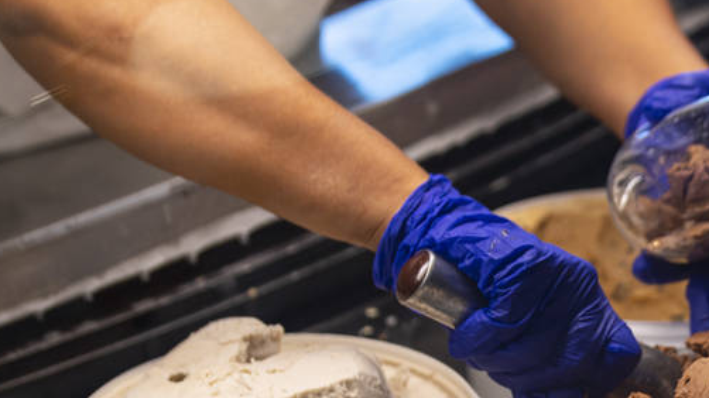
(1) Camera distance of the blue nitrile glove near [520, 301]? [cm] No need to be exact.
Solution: 120 centimeters.
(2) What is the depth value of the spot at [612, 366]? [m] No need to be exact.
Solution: 1.23 meters.
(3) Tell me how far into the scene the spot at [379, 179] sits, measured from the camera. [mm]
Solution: 1226 millimeters.
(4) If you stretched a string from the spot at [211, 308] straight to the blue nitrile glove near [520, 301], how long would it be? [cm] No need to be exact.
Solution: 21 centimeters.
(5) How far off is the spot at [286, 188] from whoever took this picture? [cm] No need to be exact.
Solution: 121 centimeters.
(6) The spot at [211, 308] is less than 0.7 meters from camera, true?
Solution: No.
